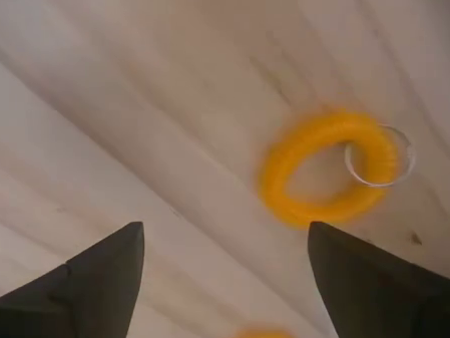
> Should you shift left or right to be lined up with the orange keychain at (329, 170)?
right
> Does pointing the jaws straight at the orange keychain at (329, 170) require an upward or a downward shift in the gripper camera image?
up
> How far must the jaws travel forward to reach the level of the orange keychain at (329, 170)?
about 30 mm
